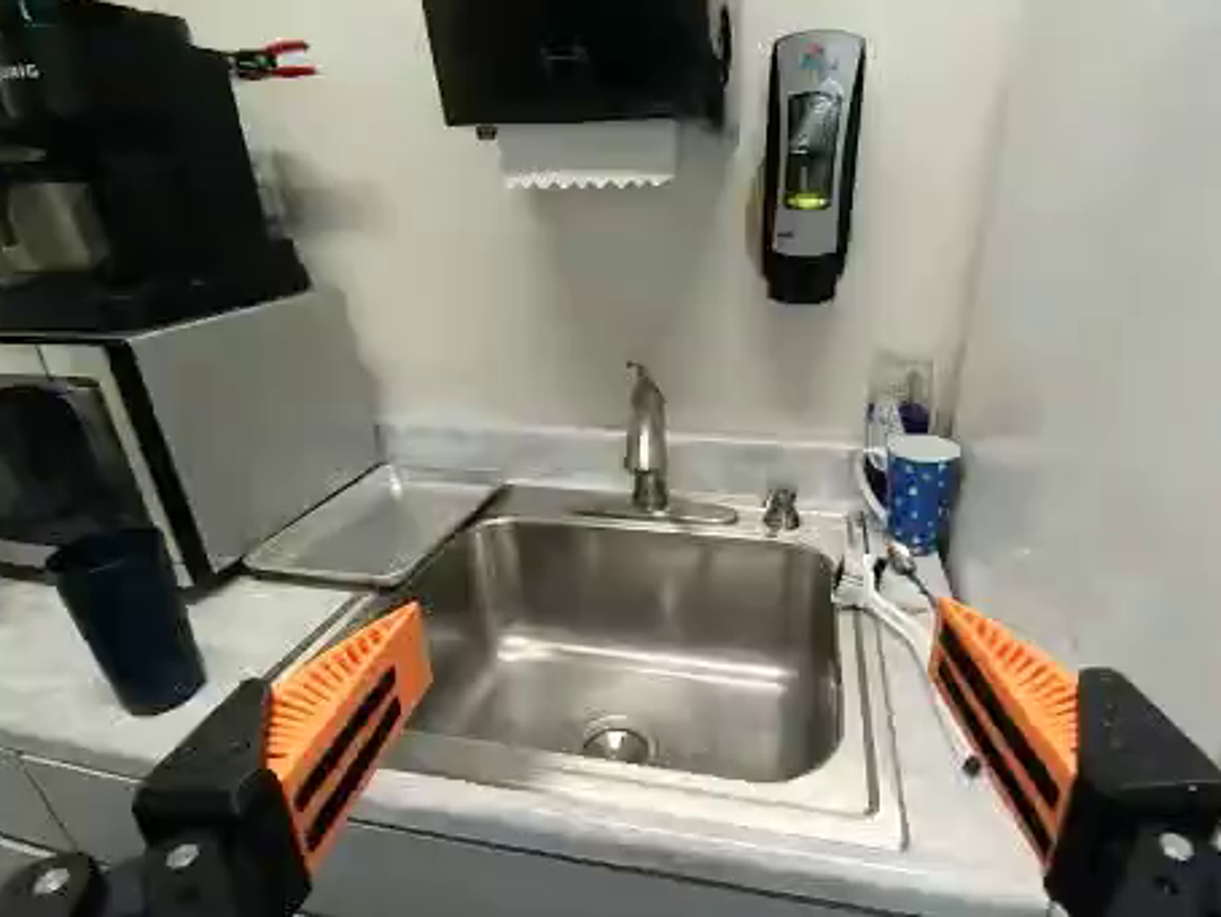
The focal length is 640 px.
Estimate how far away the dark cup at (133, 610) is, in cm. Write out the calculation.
True size ~ 17.6 cm
Endpoints: (96, 536), (179, 702)
Size in pixels = sqrt((179 - 96)**2 + (702 - 536)**2) = 186 px
Depth = focal length * true size / size in pixels = 640 * 17.6 / 186 = 60.6 cm
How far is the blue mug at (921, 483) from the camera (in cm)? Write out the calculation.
True size ~ 14.9 cm
Endpoints: (915, 552), (926, 436)
Size in pixels = sqrt((926 - 915)**2 + (552 - 436)**2) = 117 px
Depth = focal length * true size / size in pixels = 640 * 14.9 / 117 = 81.5 cm
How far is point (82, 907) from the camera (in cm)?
9.8
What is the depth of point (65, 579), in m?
0.545
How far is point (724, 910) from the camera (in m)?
0.504
